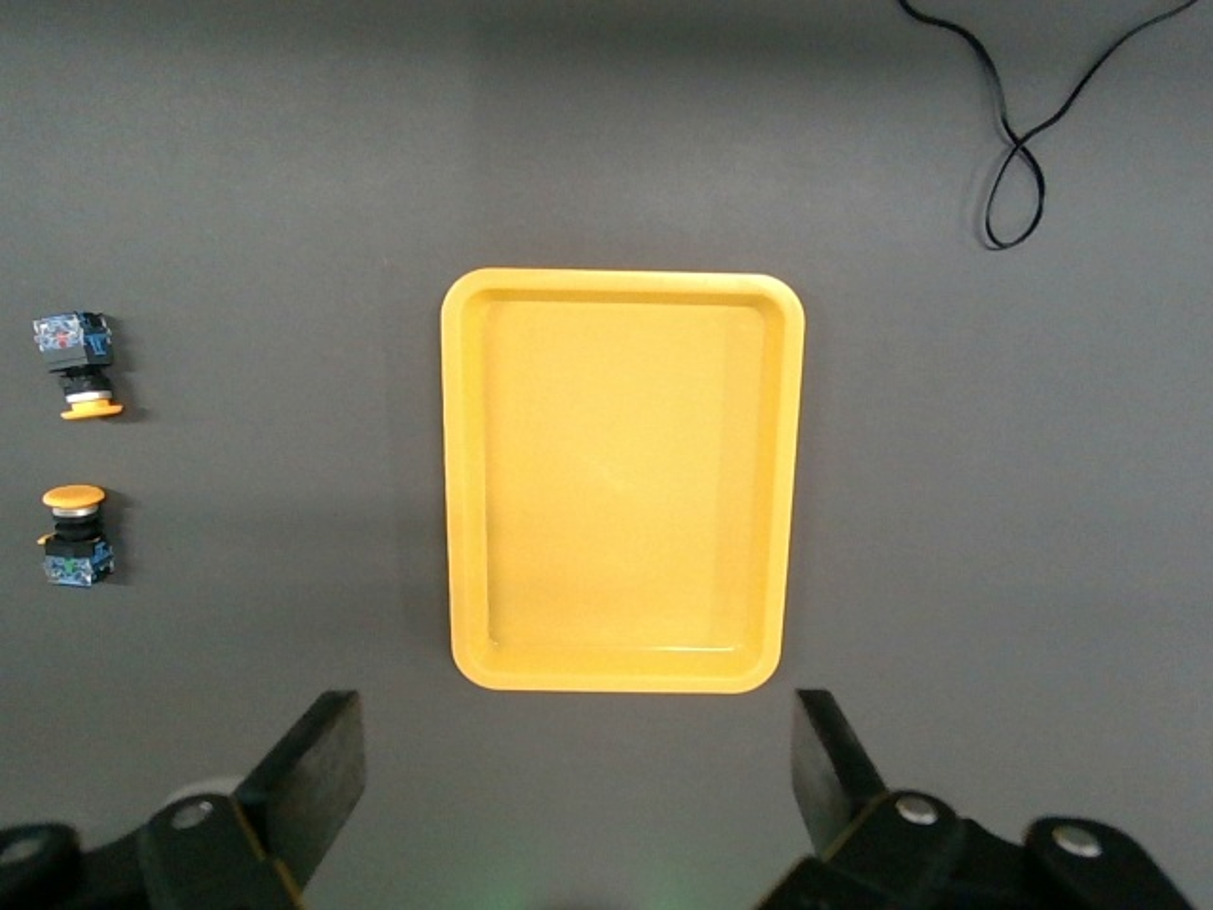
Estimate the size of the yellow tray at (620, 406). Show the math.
True span ≈ 33.2 cm
Opposite edges: (615, 691), (623, 272)
Span in the image = √((623 - 615)² + (691 - 272)²) = 419 px
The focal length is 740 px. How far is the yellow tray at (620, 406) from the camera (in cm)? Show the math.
Depth = focal length × true span / span in the image = 740 × 33.2 / 419 = 58.6 cm
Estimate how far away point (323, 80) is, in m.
0.527
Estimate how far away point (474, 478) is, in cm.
57.2
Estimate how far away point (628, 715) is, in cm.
63.1
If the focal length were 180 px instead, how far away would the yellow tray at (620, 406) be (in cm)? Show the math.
Depth = focal length × true span / span in the image = 180 × 33.2 / 419 = 14.3 cm
